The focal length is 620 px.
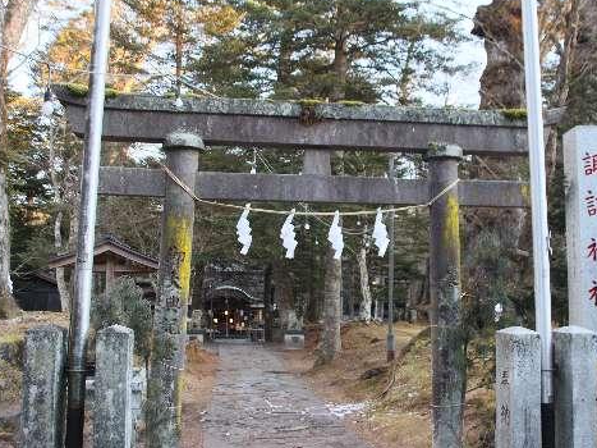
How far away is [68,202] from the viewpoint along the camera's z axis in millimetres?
24717

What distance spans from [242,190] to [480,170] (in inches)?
361

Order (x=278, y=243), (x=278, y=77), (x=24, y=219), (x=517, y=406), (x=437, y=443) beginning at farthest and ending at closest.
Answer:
1. (x=24, y=219)
2. (x=278, y=243)
3. (x=278, y=77)
4. (x=437, y=443)
5. (x=517, y=406)

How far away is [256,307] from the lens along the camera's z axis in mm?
41126

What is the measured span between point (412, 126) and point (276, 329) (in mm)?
28488

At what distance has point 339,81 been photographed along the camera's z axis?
1996cm

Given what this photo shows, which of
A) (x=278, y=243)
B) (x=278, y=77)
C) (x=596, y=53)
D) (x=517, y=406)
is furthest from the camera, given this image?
(x=278, y=243)

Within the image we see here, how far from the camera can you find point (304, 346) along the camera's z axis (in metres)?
30.8

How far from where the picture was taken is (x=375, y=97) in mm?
20994

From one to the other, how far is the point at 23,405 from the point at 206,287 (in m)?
34.9

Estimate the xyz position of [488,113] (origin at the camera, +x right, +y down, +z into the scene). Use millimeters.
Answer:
(2379, -1382, 7695)

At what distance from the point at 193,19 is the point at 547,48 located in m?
16.5

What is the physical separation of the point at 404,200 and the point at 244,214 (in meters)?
1.95

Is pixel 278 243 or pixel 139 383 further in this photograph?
pixel 278 243

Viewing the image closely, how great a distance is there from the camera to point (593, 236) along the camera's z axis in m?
7.70

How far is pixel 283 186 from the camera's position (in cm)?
750

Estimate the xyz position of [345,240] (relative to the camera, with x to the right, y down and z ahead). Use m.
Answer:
(1.99, 0.67, 26.19)

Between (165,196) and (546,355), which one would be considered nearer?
(546,355)

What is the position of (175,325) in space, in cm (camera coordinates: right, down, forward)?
(-134, 112, 693)

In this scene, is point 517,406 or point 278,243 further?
point 278,243

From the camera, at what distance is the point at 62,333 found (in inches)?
203

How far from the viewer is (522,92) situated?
13997mm

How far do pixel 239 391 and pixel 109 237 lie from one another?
552cm
